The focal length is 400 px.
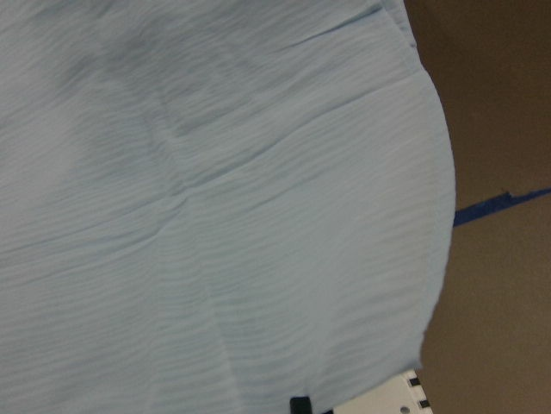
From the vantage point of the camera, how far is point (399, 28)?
0.809 feet

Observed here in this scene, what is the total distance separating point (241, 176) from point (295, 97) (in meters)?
0.06

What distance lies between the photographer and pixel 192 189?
0.28 m

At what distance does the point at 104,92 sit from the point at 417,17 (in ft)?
0.72

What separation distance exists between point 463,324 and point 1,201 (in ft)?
1.14

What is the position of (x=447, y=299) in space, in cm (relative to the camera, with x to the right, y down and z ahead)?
(10.3, 5.7, 24.0)

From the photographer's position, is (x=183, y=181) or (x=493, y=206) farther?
(x=183, y=181)

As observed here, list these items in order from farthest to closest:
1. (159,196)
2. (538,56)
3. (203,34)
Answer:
(159,196), (203,34), (538,56)

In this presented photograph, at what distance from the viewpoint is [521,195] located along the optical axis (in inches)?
9.75

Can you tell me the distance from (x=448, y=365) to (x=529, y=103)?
0.546ft

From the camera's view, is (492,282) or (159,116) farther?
(159,116)

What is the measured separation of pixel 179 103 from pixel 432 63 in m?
0.17

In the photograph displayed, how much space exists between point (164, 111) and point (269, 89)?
0.08 m

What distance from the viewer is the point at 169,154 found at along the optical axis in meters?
0.29

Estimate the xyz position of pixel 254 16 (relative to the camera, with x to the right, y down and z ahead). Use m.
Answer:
(-0.015, -0.124, 0.261)

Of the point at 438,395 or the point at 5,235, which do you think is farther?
the point at 5,235

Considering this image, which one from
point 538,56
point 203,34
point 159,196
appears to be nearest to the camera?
point 538,56

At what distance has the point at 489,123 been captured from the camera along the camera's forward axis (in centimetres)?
24.5

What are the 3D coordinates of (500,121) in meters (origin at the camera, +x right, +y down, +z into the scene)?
(0.137, -0.052, 0.244)

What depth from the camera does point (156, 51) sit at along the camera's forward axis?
0.28 metres

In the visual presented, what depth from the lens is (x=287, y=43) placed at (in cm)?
26.1

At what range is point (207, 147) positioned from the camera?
0.921 ft

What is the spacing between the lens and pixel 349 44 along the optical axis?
9.98 inches
